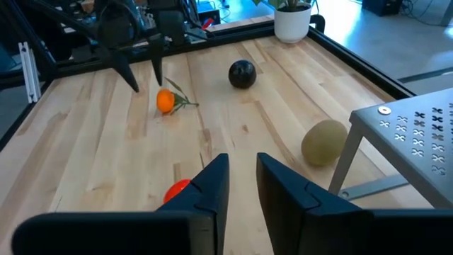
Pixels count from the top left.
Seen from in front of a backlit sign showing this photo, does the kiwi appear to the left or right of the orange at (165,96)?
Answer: right
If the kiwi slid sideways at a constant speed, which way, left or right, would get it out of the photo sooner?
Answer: right
